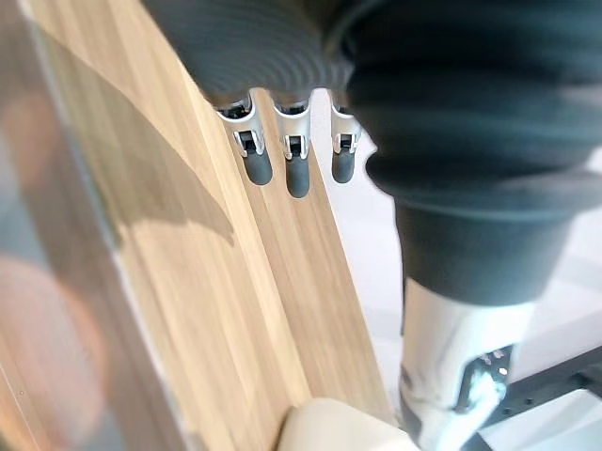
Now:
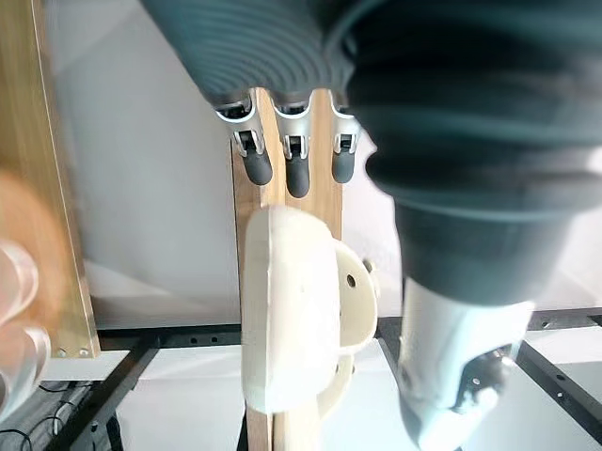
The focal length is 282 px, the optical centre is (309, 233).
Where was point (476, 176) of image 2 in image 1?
on the gripper
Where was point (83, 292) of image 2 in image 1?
out of view
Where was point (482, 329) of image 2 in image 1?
on the gripper
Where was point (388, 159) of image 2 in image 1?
on the gripper
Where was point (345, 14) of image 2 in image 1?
on the gripper
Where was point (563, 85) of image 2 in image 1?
on the gripper
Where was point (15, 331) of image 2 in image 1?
out of view
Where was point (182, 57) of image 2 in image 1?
on the gripper
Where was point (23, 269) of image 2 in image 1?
out of view
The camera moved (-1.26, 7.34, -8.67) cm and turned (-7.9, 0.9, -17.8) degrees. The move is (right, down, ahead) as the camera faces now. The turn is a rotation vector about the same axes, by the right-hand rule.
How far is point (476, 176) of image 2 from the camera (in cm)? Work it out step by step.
Same point in image 1: it moves with the camera, so can't triangulate
Depth by eye: about 4.6 cm
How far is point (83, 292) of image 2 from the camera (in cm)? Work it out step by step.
Same point in image 1: out of view, so can't triangulate
Depth by eye: about 41.4 cm
